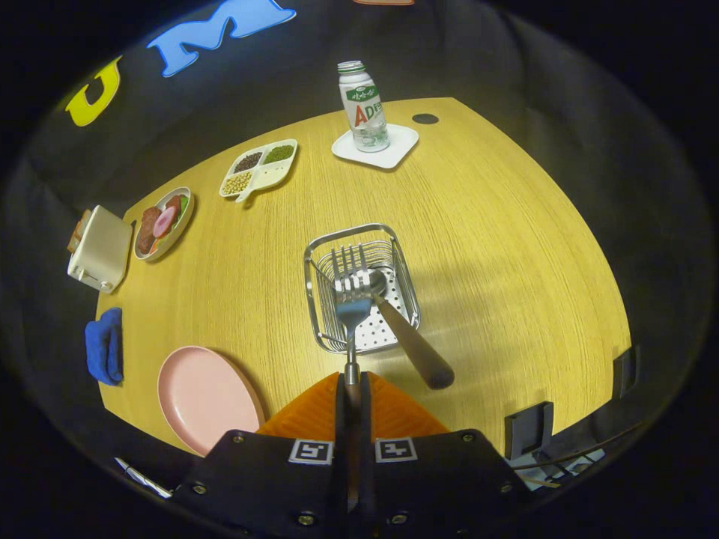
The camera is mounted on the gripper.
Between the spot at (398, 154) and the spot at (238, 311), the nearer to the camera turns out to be the spot at (238, 311).
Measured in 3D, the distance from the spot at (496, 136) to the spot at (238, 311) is 577 millimeters.
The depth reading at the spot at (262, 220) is 357 millimeters.
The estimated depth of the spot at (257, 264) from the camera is 319 millimeters.
